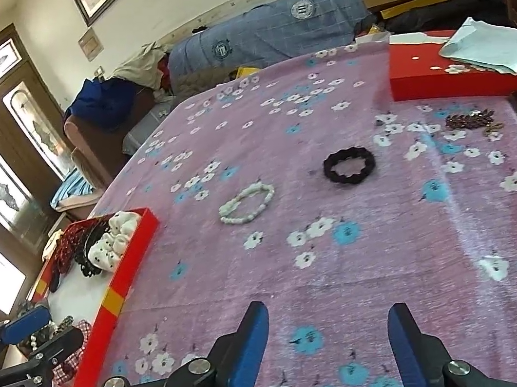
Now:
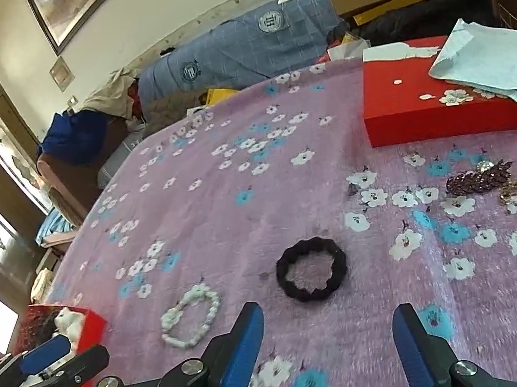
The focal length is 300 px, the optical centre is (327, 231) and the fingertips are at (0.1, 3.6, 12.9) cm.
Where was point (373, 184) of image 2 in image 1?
[394, 121]
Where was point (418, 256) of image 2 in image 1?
[425, 155]
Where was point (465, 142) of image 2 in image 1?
[462, 100]
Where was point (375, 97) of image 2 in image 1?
[398, 66]
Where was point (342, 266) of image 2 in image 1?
[371, 162]
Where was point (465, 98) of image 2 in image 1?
[463, 70]
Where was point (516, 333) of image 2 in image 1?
[493, 204]
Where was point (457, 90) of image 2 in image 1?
[458, 65]
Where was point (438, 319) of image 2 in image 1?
[437, 186]
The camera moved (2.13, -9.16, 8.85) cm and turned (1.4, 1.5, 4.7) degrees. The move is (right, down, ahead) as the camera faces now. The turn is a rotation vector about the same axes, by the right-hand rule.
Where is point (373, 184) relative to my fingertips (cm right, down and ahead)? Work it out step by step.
Same point in image 1: (394, 121)
Lens distortion: too large to triangulate
Depth by eye: about 26.2 cm
Right of the camera = (x - centre x) * depth / focal length = (373 - 327) * 26.2 / 300 = 4.0 cm
Down from the camera = (y - centre y) * depth / focal length = (184 - 231) * 26.2 / 300 = -4.1 cm
From the fingertips = (right, down, depth) - fingertips = (4.0, -4.1, 26.2) - (0.1, 3.6, 12.9) = (3.9, -7.7, 13.3) cm
Between the fingers? no
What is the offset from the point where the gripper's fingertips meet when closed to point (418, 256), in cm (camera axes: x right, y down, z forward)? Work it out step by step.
Same point in image 1: (425, 155)
Lens distortion: too large to triangulate
Depth by eye: about 19.7 cm
Right of the camera: about 6.2 cm
Down from the camera: about 1.7 cm
From the fingertips = (right, down, depth) - fingertips = (6.2, 1.7, 19.7) - (0.1, 3.6, 12.9) = (6.1, -1.9, 6.8) cm
Between the fingers? no
